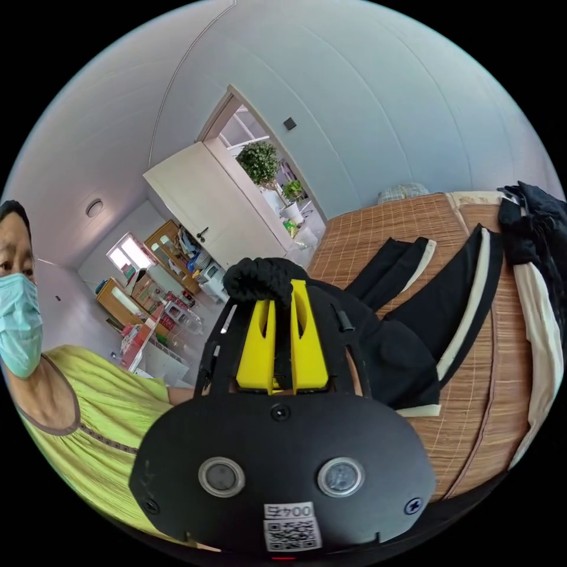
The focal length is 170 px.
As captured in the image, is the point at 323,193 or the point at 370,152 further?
the point at 323,193

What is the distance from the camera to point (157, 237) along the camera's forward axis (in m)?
3.071

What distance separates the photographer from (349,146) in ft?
3.135

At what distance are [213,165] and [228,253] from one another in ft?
3.763

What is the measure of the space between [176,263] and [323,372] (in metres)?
4.337

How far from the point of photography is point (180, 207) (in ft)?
4.703

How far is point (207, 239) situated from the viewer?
1.670 m

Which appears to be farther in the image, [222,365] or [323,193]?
[323,193]

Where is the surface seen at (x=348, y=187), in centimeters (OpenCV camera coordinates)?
(55.5, -89.0, 124.3)

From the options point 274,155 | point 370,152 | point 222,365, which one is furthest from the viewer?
point 274,155

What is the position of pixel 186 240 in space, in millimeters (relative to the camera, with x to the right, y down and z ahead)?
(-1639, -800, 2412)

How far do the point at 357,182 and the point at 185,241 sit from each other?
261.2 centimetres

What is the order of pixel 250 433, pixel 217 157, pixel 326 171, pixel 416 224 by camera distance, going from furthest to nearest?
1. pixel 217 157
2. pixel 326 171
3. pixel 416 224
4. pixel 250 433

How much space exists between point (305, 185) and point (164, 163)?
158.6cm

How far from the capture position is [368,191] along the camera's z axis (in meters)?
1.164

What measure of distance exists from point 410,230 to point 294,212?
2.455 meters

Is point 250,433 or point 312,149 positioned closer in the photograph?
point 250,433

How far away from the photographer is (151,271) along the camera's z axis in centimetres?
320.7

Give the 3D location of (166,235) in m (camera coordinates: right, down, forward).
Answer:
(-2.768, -1.238, 3.203)

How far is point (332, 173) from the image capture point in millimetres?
1211

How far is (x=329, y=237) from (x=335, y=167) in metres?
0.856

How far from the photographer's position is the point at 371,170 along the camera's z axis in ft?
3.341

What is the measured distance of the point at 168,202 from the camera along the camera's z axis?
1.350 m
